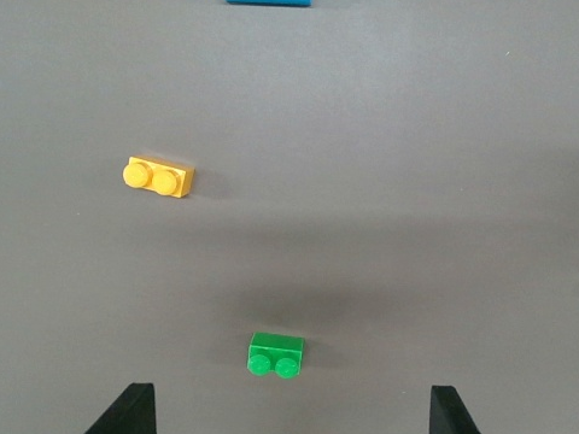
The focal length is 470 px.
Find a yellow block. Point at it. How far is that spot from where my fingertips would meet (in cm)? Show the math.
Where the fingertips would meet: pixel (295, 396), depth ≈ 16.4 cm
Yellow block: pixel (164, 177), depth ≈ 50.5 cm
Ahead = object depth − fingertip depth = 50.5 − 16.4 = 34.1 cm
Right of the fingertips ≈ -16.3 cm
Down from the fingertips ≈ -10.8 cm
Total distance = √(ahead² + right² + down²) = √(34.1² + (-16.3)² + (-10.8)²) = 39.3 cm
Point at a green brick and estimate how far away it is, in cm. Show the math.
Position in the image: (274, 352)
Opposite edges: (248, 353), (300, 357)
Apparent span = √((300 − 248)² + (357 − 353)²) = 52 px
True span ≈ 6.1 cm
Distance from the camera = focal length × true span / apparent span = 470 × 6.1 / 52 = 55.1 cm
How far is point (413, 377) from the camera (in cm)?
60.5
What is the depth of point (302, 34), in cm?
51.6
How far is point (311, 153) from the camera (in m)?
0.544
